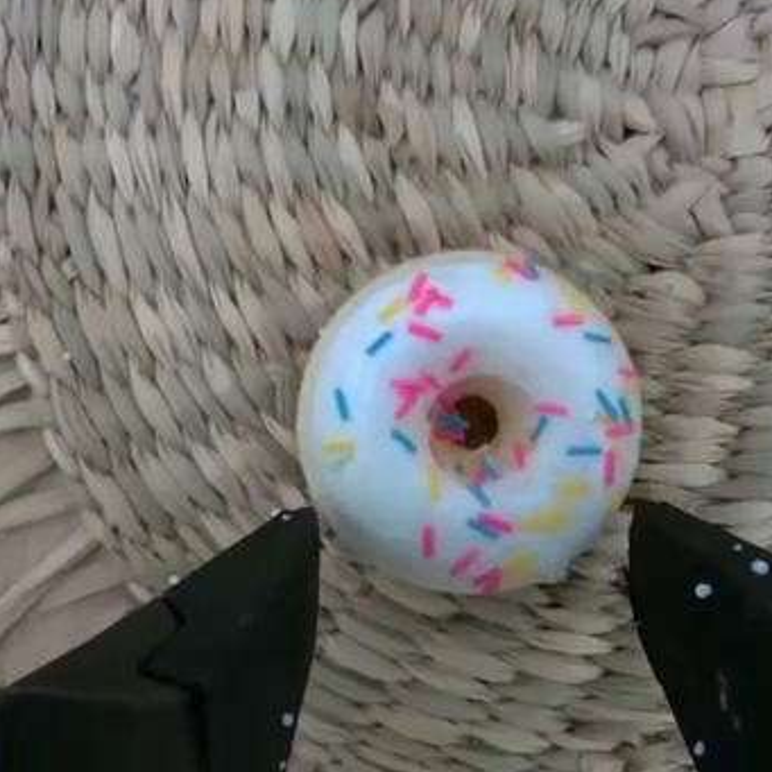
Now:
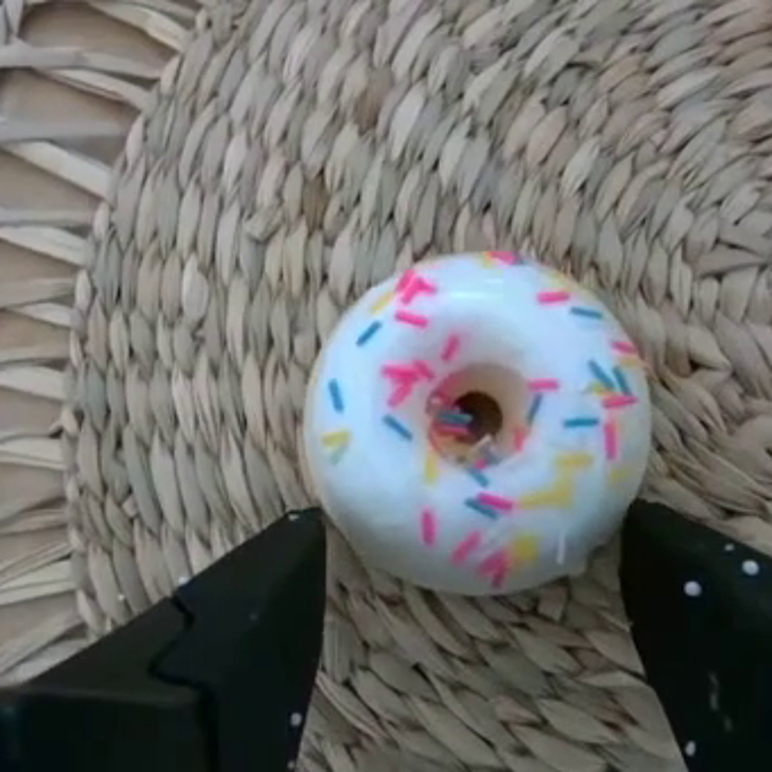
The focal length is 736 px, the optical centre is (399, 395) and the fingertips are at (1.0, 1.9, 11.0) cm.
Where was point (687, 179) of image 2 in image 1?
out of view
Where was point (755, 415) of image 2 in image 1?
[678, 181]
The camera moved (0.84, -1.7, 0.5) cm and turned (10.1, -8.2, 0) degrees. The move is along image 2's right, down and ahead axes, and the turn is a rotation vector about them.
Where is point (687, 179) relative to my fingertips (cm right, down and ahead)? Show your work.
Same point in image 1: out of view, so can't triangulate
Estimated depth ≈ 11.9 cm
Right of the camera = (x - centre x) × depth / focal length = (687 - 399) × 11.9 / 736 = 4.7 cm
Down from the camera = (y - centre y) × depth / focal length = (179 - 395) × 11.9 / 736 = -3.5 cm
Offset = (right, down, depth) - fingertips = (4.7, -3.5, 11.9) - (1.0, 1.9, 11.0) = (3.7, -5.4, 0.9) cm
If I closed now, would that point be between the fingertips? no
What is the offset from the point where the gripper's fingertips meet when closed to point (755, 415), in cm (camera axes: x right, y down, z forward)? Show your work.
Same point in image 1: (678, 181)
Lens distortion: small
With the camera's turn undone = (678, 181) rotated by (-10.1, 8.2, 0) degrees = (794, 307)
Disparity in y = 307 - 415 = -108 px
Pixels from centre = 307 - 395 = -88 px
Depth = (focal length × move down - pixels from centre × move ahead) / disparity = (736 × (-1.7) - (-88) × 0.5) / (-108) = (-1251.2 - (-44)) / (-108) = -1207.2 / (-108) = 11.2 cm
Right of the camera = (x - centre x) × depth / focal length = (755 - 399) × 11.2 / 736 = 5.4 cm
Down from the camera = (y - centre y) × depth / focal length = (415 - 395) × 11.2 / 736 = 0.3 cm
Offset = (right, down, depth) - fingertips = (5.4, 0.3, 11.2) - (1.0, 1.9, 11.0) = (4.4, -1.6, 0.2) cm
If I closed now, would that point be between the fingertips? maybe
